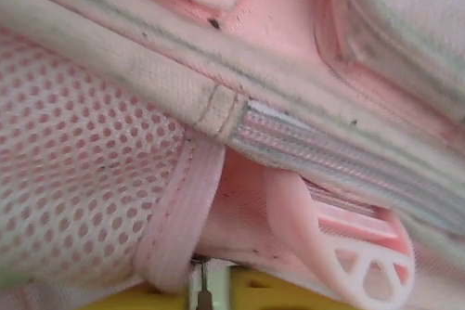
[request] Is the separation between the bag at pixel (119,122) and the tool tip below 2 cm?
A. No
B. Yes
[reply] A
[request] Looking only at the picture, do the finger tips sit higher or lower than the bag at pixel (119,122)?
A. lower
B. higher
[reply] A
